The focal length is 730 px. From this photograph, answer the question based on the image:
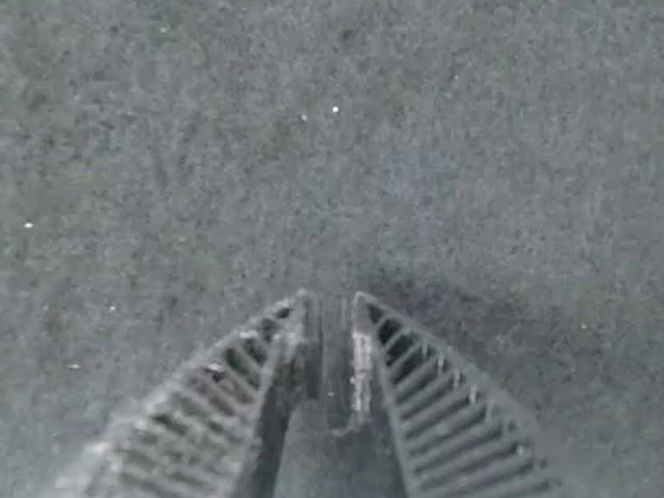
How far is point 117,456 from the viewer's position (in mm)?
94

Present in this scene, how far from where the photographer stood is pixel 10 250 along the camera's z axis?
0.135 meters

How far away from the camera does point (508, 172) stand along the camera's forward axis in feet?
0.438

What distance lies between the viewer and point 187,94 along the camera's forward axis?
135 mm

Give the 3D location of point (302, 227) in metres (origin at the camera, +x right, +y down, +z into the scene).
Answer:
(-0.005, -0.004, 0.134)

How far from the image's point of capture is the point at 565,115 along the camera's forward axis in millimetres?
134

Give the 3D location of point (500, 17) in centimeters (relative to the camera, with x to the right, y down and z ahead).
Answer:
(3.2, -4.4, 13.4)

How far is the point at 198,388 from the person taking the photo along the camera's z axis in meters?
0.106

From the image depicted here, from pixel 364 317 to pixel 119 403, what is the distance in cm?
4.6

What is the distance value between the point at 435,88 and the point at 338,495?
0.076 meters

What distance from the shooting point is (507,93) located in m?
0.134

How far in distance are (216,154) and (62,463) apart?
2.36 inches

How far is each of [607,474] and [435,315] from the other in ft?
0.140

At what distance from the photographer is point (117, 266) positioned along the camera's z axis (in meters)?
0.134

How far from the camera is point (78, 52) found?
136 millimetres

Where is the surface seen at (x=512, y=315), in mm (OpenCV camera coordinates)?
(33, 12, 132)

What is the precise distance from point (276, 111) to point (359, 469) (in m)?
0.066

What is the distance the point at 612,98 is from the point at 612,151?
0.033 feet
